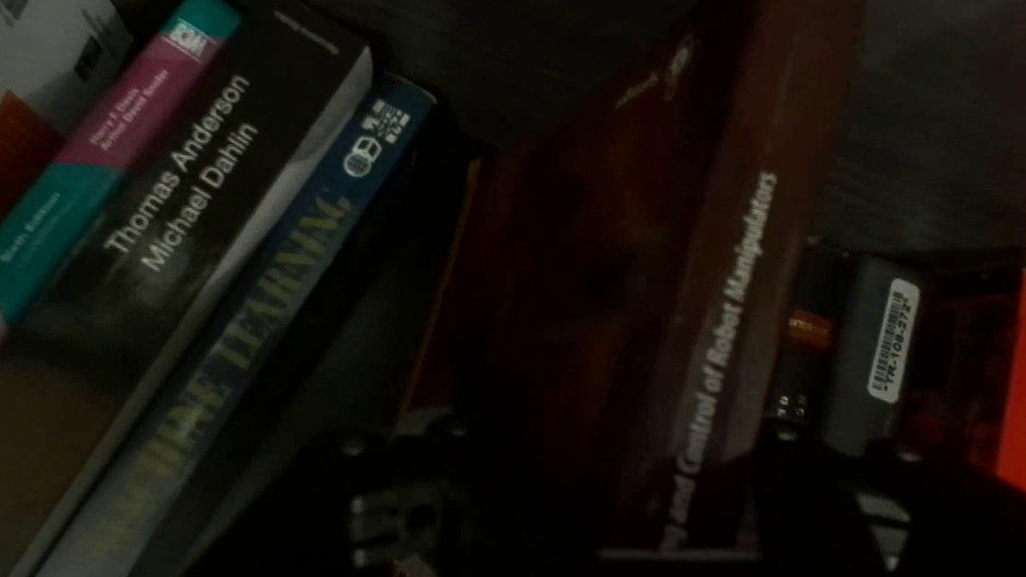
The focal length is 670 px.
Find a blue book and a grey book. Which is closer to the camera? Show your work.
Blue book: pixel (235, 358), depth ≈ 19.9 cm
Grey book: pixel (861, 358), depth ≈ 23.7 cm
Comparison: 19.9 < 23.7
Closer to the camera: blue book
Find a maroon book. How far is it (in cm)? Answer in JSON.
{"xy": [741, 294], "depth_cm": 10.6}
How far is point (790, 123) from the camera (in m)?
0.11
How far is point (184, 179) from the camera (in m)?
0.19
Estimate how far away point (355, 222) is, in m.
0.21
